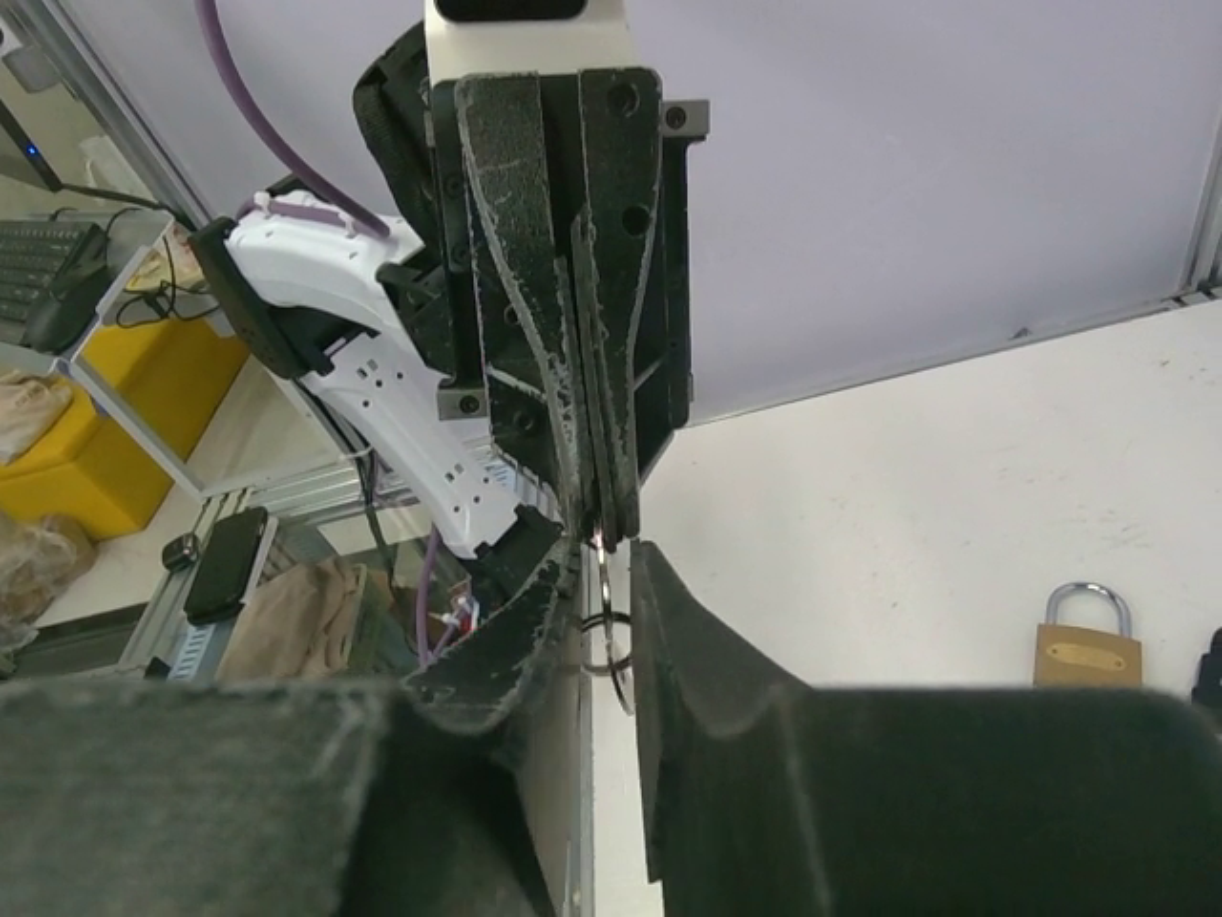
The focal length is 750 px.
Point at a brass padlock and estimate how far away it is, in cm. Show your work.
Location: (1072, 654)
Edge pixels: (1037, 635), (1131, 635)
Apparent span = 1131 − 1037 = 94 px
True span ≈ 7.0 cm
Depth = focal length × true span / apparent span = 750 × 7.0 / 94 = 55.9 cm
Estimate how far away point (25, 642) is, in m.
2.24
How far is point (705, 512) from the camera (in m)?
0.77
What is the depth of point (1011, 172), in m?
0.76
